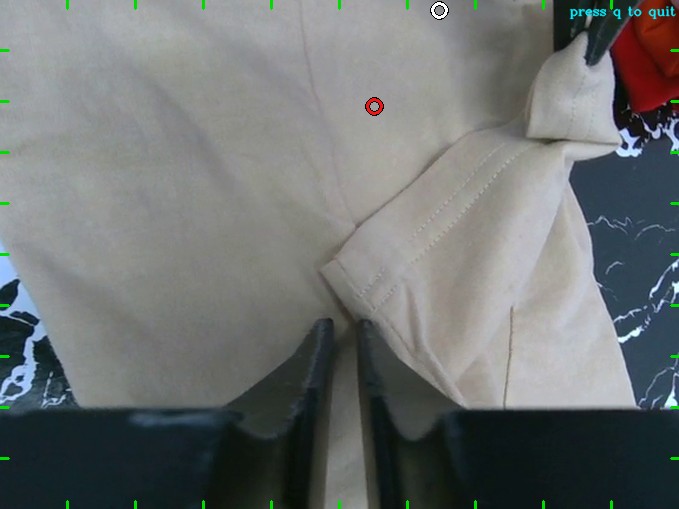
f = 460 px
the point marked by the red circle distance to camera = 166 millimeters.
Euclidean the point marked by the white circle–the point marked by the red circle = 50 millimeters.
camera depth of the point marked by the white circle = 178 millimeters.
